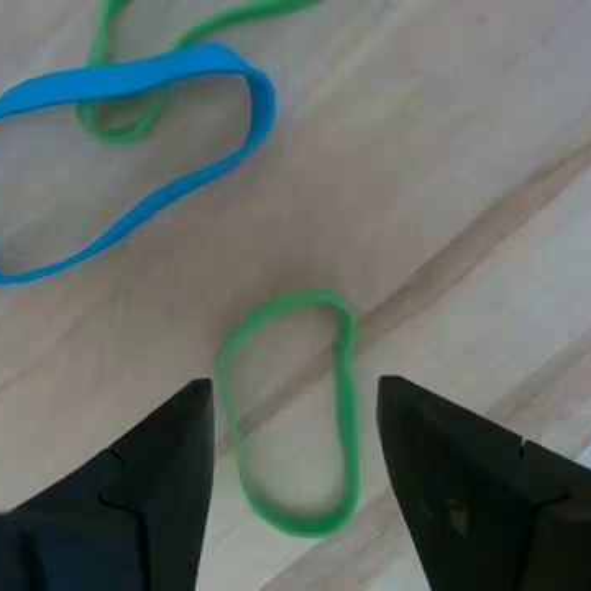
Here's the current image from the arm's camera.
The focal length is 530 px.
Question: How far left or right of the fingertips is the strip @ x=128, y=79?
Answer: 0.032 m left.

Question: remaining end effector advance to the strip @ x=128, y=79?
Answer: 0.012 m.

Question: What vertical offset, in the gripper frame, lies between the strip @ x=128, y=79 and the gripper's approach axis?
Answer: 0.060 m up.

